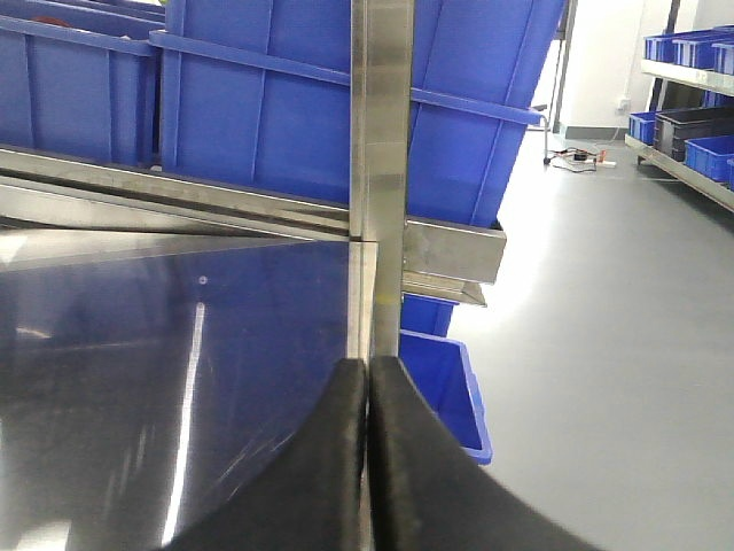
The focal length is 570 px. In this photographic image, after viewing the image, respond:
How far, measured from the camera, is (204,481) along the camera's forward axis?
0.314 meters

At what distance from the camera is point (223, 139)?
728 millimetres

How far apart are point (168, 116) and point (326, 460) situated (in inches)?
28.32

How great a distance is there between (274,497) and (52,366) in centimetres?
40.2

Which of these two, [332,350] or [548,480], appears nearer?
[332,350]

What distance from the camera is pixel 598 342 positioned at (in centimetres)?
203.2

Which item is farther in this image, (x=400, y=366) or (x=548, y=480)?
(x=548, y=480)

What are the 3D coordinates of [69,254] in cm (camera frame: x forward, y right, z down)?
(61.3, -31.2, -0.2)

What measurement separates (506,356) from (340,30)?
149.8cm

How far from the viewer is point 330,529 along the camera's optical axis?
61 mm

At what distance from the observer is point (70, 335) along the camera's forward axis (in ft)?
1.476

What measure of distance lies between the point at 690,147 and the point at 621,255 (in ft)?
3.906

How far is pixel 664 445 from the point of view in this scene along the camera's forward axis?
1.544 meters

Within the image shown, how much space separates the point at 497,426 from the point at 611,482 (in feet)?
1.035

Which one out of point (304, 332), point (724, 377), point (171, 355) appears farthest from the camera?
point (724, 377)

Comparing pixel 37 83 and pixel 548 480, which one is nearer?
pixel 37 83

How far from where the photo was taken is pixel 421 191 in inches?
29.19

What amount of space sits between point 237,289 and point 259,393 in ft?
0.570

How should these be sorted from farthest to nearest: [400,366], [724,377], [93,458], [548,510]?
[724,377] → [548,510] → [93,458] → [400,366]

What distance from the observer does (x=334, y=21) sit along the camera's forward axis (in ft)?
2.175

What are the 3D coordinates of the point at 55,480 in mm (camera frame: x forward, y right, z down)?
(310, -165, 121)

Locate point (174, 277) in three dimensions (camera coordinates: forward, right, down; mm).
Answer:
(565, -185, 21)

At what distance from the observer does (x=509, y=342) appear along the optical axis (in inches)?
79.53
